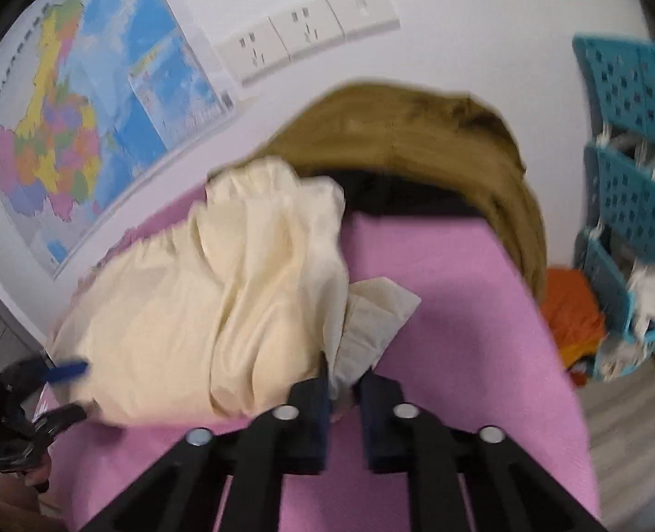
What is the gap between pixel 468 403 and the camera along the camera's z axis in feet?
0.335

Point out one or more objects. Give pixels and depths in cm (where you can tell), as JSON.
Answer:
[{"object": "large cream-coloured thin cotton garment", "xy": [230, 302]}, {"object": "pink bedsheet", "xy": [455, 320], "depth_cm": 13.7}, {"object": "colourful wall map", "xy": [88, 123]}]

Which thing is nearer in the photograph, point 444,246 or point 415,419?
point 415,419

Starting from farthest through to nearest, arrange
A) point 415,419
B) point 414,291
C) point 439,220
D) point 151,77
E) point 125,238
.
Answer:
point 125,238 > point 151,77 > point 439,220 > point 414,291 > point 415,419

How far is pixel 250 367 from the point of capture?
0.119 meters

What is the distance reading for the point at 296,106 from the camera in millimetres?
394

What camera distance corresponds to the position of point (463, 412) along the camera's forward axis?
100 mm

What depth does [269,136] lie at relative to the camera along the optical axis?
0.426 m

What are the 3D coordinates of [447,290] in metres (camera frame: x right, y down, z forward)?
(0.070, 0.014, 0.154)

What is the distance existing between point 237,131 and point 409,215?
35.3cm

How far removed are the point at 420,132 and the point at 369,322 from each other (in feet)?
0.646

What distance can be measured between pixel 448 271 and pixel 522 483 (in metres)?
0.136

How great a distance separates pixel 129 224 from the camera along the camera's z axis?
1.739ft

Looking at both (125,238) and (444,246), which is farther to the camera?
(125,238)

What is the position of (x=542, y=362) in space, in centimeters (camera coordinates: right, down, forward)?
(10.0, 4.4, 9.8)

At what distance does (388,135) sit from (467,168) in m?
0.074

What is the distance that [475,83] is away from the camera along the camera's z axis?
341 mm

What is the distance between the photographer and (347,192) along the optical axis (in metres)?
0.224
